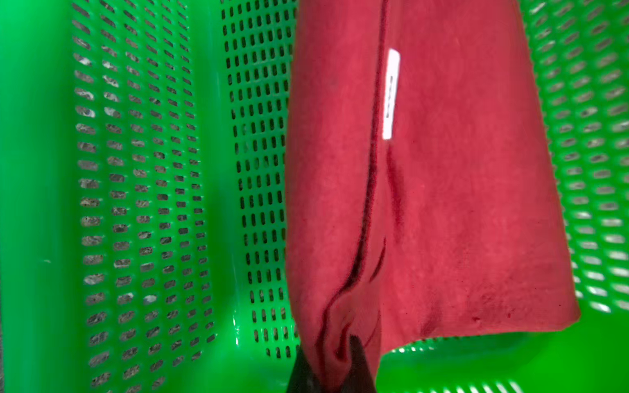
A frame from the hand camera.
pixel x=170, y=292 depth value:
15.0 cm
pixel x=43, y=351 depth from viewpoint:
9.9 cm
depth of pixel x=389, y=316:
15.0 cm
front-most of pixel x=54, y=199, pixel x=445, y=125:
Pixel x=54, y=199
less depth (pixel x=229, y=15 vs pixel x=176, y=192):
Pixel x=176, y=192
d(pixel x=445, y=125, pixel x=176, y=192):
15.0 cm
